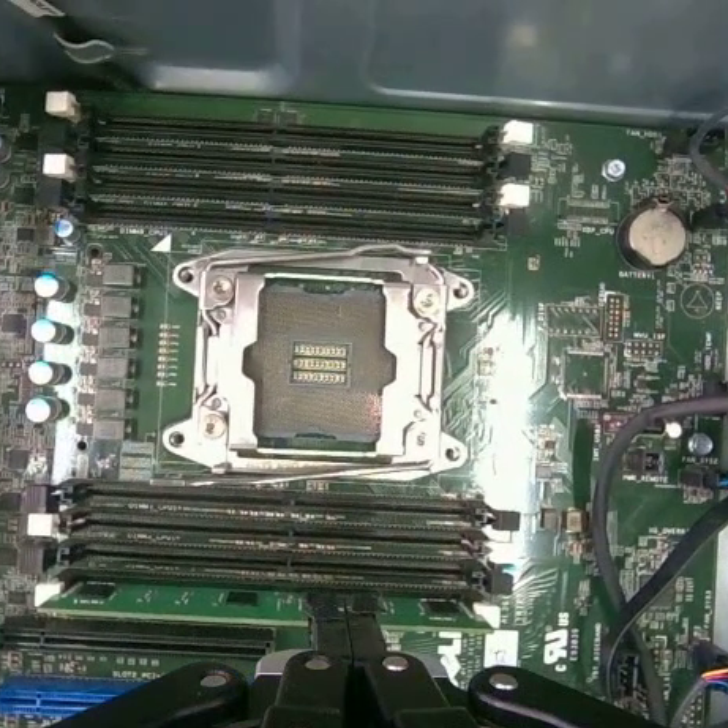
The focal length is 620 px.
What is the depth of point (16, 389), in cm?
21.2
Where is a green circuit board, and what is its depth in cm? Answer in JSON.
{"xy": [572, 338], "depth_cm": 21.6}
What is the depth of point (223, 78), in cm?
21.1
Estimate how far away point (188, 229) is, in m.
0.214
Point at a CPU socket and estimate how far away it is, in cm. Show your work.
Pixel: (319, 348)
Edge pixels: (196, 355), (442, 364)
Size in pixels = √((442 - 196)² + (364 - 355)²) = 246 px
True size ≈ 8.3 cm
Depth = focal length · true size / size in pixels = 620 · 8.3 / 246 = 20.9 cm
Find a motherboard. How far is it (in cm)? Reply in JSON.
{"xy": [267, 364], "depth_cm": 21.0}
